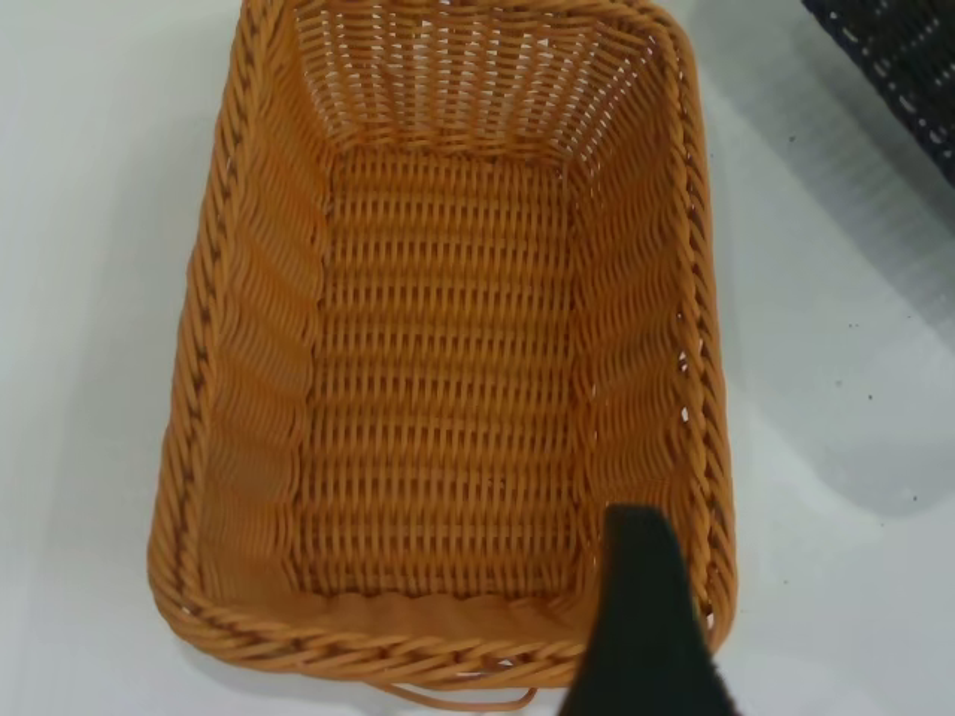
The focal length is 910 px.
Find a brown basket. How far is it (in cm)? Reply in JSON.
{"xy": [449, 343], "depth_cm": 42.5}
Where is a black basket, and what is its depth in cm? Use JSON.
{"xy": [900, 41], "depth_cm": 43.1}
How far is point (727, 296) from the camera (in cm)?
47.3
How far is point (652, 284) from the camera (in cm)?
39.6
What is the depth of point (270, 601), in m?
0.336
